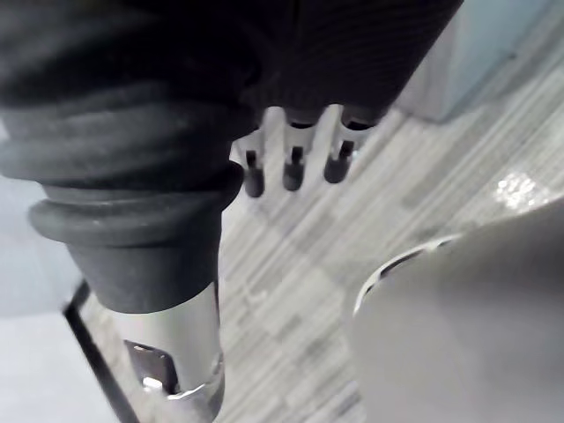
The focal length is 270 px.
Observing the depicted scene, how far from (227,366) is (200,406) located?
2.395 feet

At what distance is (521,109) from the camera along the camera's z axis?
1.515ft

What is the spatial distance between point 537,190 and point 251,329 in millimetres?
663

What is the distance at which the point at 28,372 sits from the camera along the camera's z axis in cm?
76.1

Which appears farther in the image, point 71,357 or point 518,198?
point 71,357

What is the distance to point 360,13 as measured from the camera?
5.4 cm

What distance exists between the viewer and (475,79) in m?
0.458

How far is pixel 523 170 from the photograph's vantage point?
47.4 cm

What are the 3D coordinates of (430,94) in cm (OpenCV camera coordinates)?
(26.5, -21.7, 45.9)

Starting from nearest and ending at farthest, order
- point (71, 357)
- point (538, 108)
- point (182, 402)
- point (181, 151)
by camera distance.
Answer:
point (181, 151)
point (182, 402)
point (538, 108)
point (71, 357)

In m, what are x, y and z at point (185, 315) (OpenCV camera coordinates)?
(-0.023, 0.024, 0.068)

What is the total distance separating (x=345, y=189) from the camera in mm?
625

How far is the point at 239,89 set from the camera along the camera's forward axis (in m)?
0.052

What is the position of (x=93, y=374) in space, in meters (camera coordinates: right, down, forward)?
(-0.597, 0.505, 0.870)

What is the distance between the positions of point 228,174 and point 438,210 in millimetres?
583

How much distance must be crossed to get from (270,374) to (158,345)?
0.694 meters

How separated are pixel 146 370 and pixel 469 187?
24.02 inches

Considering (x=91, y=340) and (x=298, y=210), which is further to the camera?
(x=91, y=340)

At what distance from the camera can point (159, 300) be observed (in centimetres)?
6.4

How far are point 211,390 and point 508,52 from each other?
66.1cm

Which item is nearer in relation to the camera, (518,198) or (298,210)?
(518,198)

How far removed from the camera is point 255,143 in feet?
0.450

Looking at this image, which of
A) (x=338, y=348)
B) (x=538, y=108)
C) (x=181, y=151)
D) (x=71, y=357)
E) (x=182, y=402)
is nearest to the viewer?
(x=181, y=151)
